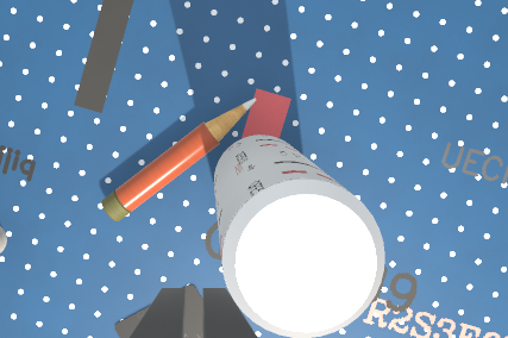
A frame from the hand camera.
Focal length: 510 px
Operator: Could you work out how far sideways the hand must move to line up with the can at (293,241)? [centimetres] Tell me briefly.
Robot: 3.1 centimeters right, approximately.
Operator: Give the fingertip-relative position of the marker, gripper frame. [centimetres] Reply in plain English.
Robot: 1.2 centimeters left, 0.1 centimeters up and 16.6 centimeters forward in the gripper frame.
